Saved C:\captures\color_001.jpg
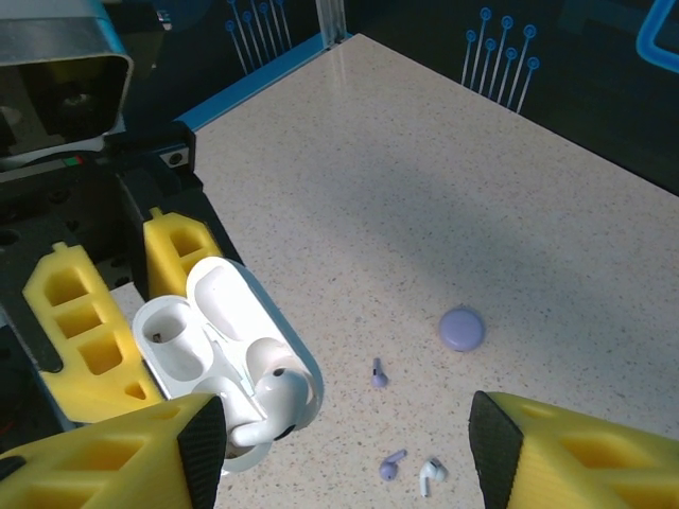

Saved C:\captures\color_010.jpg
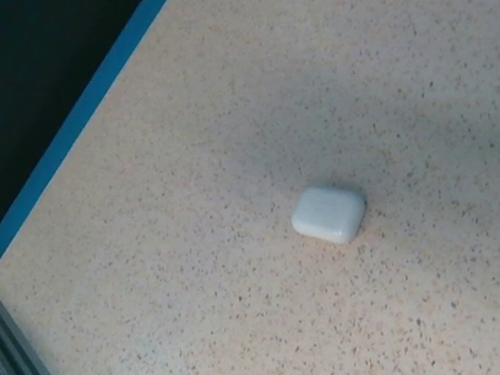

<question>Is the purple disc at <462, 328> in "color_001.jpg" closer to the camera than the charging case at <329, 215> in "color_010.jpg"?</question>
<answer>no</answer>
